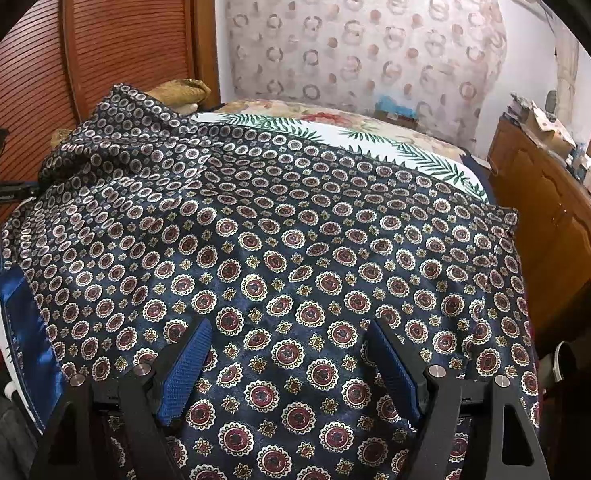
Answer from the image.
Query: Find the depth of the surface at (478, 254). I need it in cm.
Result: Around 14.7 centimeters.
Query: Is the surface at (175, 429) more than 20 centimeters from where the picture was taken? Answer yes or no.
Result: No.
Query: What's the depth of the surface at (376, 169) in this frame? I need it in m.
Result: Around 0.229 meters.
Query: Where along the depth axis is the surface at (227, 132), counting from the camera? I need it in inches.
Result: Around 11.2 inches.
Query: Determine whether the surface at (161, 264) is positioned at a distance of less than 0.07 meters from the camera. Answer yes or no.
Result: No.
